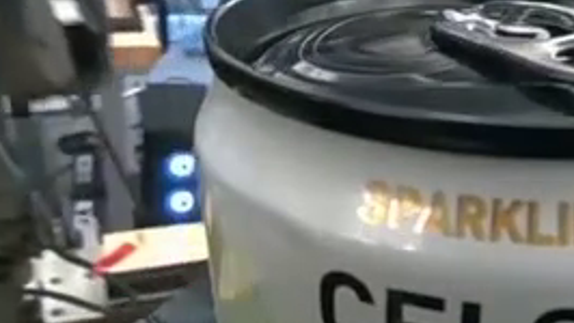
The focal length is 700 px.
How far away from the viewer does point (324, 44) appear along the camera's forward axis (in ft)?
0.248

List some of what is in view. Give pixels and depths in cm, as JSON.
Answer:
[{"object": "black lid", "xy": [361, 57], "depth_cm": 7.2}]

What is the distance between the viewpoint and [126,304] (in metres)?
0.085

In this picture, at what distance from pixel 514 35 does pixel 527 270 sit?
0.101ft

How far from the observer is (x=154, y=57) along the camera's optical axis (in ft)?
5.314

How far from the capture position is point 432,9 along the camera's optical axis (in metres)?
0.084

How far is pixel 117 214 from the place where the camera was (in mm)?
1835

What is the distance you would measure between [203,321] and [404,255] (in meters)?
0.048

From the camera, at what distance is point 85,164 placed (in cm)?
238.0

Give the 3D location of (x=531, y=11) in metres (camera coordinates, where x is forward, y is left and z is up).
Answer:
(0.077, -0.028, 0.017)

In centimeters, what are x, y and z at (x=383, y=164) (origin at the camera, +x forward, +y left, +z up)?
(5.2, -0.7, 0.0)

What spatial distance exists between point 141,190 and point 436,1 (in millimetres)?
2139

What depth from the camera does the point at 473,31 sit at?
7.2cm

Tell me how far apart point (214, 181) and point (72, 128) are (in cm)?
283.3

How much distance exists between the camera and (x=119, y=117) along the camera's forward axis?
5.752 ft
